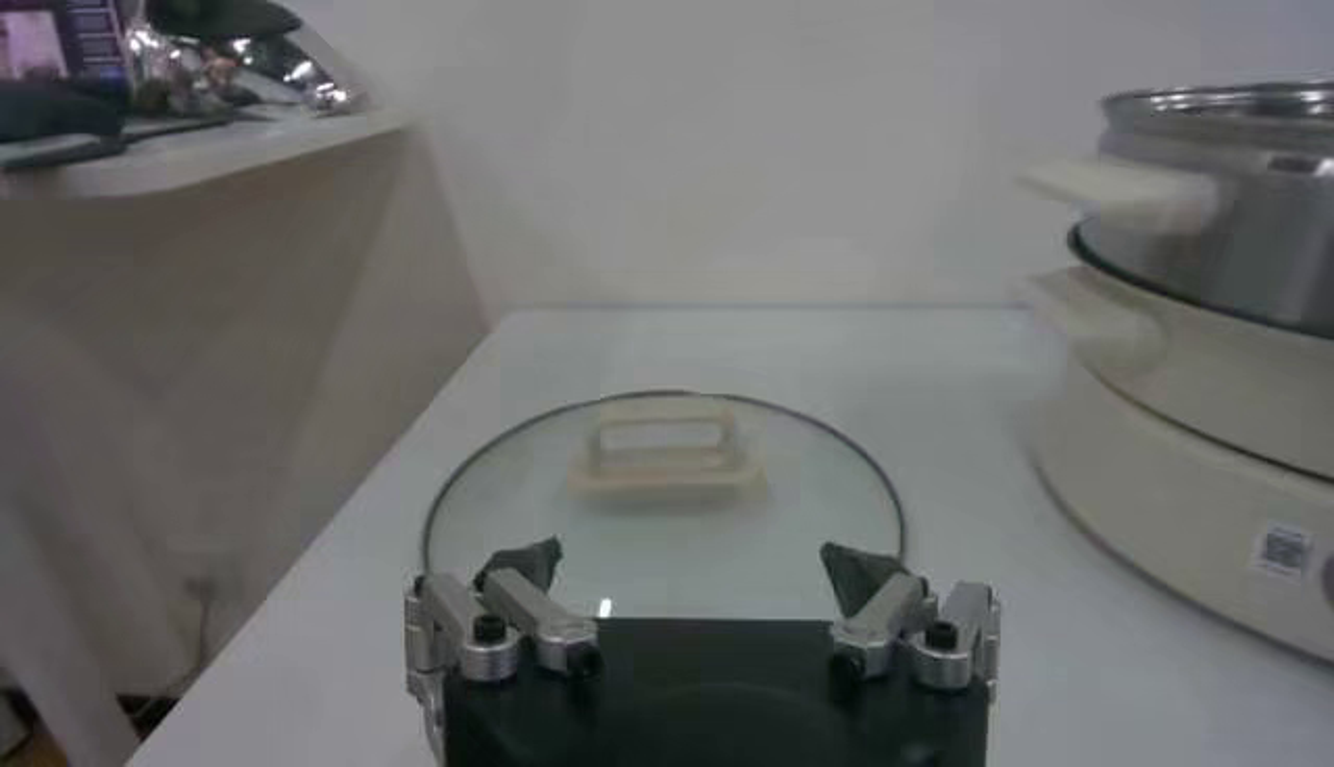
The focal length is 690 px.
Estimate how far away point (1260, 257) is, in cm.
26.7
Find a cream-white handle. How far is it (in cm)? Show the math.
Pixel: (1159, 201)
Edge pixels: (1020, 176), (1217, 210)
Span in pixels = √((1217 - 1020)² + (210 - 176)²) = 200 px
Real span ≈ 8.5 cm
Distance = focal length · real span / span in pixels = 690 · 8.5 / 200 = 29.3 cm
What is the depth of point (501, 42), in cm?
61.8
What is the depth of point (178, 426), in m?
0.85
